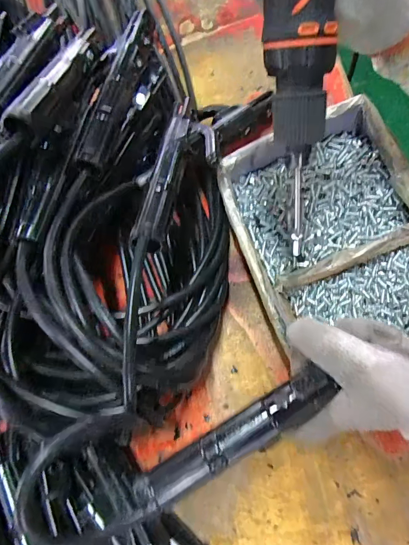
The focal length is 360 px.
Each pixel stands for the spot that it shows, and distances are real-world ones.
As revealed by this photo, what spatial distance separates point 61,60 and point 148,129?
101mm

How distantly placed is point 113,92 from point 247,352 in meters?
0.291

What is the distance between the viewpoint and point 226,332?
1.255 ft

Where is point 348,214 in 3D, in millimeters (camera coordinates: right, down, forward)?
(151, -59, 354)

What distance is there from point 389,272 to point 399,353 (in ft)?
0.400

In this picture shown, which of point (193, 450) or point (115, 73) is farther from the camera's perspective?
point (115, 73)

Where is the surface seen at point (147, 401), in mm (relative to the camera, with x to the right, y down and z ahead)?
(-42, 102, 285)

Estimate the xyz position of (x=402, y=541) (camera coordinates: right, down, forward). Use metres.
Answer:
(0.177, 0.239, 0.291)

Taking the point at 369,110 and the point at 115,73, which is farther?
the point at 115,73

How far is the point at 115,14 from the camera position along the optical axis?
51.0 centimetres

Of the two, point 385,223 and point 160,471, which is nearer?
point 160,471

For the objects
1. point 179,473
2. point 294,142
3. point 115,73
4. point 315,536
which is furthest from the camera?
point 115,73

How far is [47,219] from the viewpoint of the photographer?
1.066 ft

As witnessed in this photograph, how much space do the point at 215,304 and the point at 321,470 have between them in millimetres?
188

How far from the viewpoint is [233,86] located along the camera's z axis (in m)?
0.451

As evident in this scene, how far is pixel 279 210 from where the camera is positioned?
37.2 centimetres

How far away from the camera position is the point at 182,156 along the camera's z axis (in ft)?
1.182

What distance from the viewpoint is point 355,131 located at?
0.376 metres

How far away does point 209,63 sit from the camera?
0.470 metres

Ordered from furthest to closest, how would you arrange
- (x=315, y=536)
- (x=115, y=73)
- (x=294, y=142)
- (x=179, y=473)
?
(x=115, y=73) → (x=315, y=536) → (x=179, y=473) → (x=294, y=142)

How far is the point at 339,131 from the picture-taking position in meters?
0.377

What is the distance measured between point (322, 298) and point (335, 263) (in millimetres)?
36

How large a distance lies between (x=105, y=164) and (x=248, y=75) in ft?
0.746
